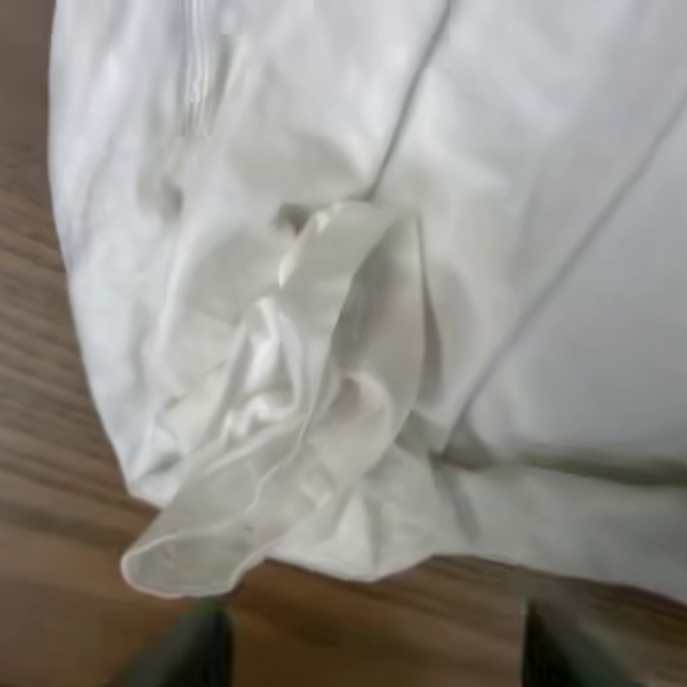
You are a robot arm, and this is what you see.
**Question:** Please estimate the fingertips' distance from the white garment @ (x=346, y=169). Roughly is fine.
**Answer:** 6 inches away.

